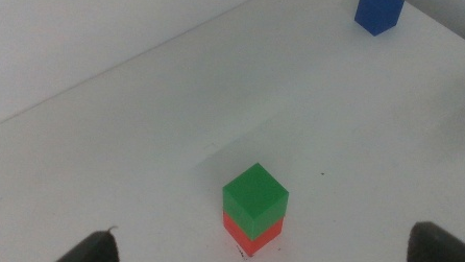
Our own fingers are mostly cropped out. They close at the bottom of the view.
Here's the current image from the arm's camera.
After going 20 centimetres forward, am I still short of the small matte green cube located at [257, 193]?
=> yes
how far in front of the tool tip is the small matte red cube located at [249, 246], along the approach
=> 35.4 centimetres
